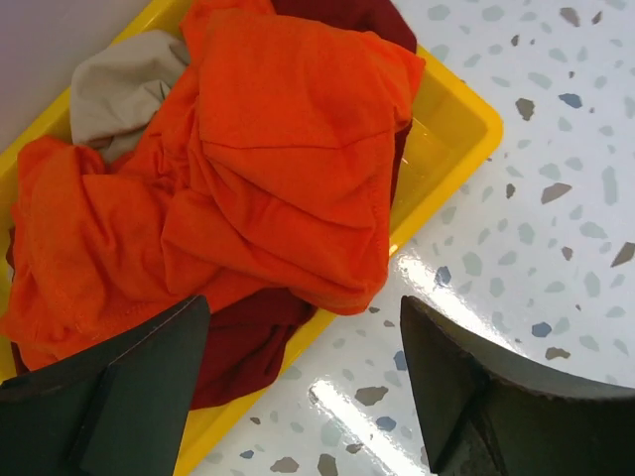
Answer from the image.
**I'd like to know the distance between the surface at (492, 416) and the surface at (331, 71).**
Roughly 187 mm.

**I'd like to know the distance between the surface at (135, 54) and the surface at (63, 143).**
Roughly 78 mm.

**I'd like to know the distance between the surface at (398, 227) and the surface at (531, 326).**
Roughly 150 mm.

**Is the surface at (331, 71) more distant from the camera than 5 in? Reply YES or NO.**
YES.

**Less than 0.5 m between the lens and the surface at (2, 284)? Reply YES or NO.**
YES.

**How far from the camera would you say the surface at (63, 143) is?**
Roughly 263 mm.

